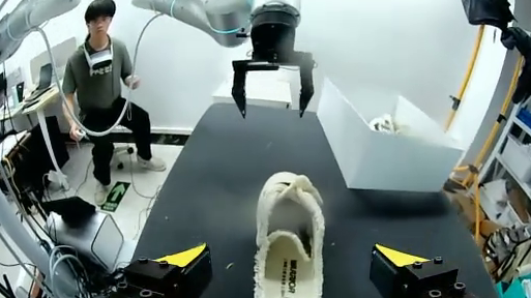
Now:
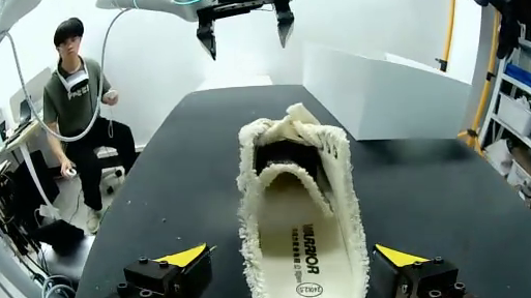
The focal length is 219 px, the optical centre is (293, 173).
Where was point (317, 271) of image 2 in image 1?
[293, 291]
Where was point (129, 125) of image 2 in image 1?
[148, 111]
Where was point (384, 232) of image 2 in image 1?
[348, 270]
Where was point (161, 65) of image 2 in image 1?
[186, 57]
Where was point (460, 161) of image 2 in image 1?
[434, 217]
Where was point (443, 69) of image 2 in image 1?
[454, 108]
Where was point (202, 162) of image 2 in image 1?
[225, 191]
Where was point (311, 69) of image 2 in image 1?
[325, 105]
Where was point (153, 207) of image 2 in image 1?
[187, 225]
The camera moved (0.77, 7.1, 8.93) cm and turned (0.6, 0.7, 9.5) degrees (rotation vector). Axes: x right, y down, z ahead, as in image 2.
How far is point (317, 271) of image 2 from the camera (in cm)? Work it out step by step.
In image 1: (293, 291)
Lens distortion: too large to triangulate
Estimated depth: about 13.4 cm
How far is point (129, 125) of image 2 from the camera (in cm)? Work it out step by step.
In image 1: (148, 111)
Lens distortion: too large to triangulate
Estimated depth: about 139.2 cm
